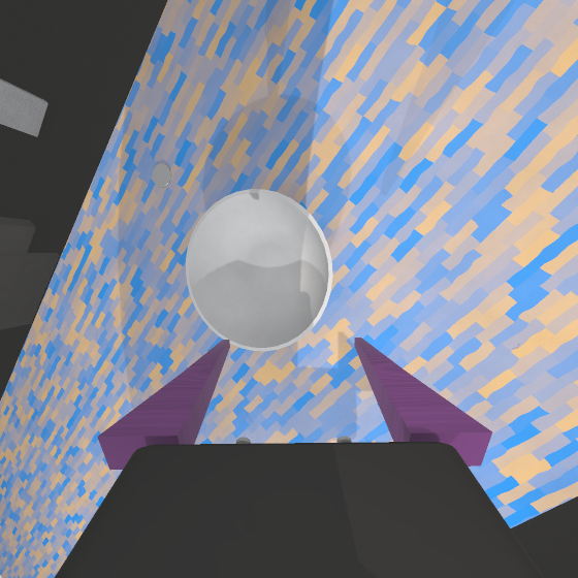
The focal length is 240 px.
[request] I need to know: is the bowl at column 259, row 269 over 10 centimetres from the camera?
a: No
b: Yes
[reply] b
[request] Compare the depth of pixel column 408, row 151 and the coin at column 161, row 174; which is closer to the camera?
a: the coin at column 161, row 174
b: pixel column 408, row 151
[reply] b
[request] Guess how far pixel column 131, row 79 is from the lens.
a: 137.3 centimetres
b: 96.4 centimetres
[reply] a
